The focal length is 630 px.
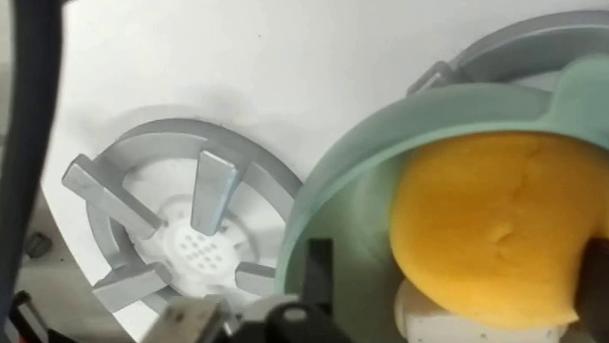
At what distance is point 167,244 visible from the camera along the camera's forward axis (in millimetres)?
312

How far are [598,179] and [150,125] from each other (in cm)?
19.4

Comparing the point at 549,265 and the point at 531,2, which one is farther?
the point at 531,2

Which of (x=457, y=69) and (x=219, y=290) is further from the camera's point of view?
(x=219, y=290)

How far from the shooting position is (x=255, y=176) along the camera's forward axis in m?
0.27

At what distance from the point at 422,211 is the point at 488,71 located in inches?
2.37

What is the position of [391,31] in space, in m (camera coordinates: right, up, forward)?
(0.031, 0.049, 0.221)

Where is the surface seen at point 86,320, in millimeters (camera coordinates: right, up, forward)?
(-669, -461, 1959)

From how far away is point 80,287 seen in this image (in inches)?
74.07

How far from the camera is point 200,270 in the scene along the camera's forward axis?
31.2cm

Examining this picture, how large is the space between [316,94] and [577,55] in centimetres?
9.8

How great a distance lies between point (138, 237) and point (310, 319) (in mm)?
228

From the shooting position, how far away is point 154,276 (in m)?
0.32

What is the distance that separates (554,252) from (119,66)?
201 millimetres

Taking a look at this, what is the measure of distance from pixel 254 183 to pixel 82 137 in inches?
3.87

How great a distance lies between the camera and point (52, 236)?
1798 mm

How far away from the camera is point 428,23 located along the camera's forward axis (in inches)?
8.44

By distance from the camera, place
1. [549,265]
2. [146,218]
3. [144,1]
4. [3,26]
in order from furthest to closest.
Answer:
[3,26]
[146,218]
[144,1]
[549,265]

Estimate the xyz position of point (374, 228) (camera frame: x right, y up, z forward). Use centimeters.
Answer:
(2.4, -1.9, 20.7)

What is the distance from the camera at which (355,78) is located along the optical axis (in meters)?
0.24

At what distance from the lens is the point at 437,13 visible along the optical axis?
21.2cm

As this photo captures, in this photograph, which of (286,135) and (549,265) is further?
(286,135)

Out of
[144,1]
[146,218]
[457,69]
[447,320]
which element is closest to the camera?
[447,320]
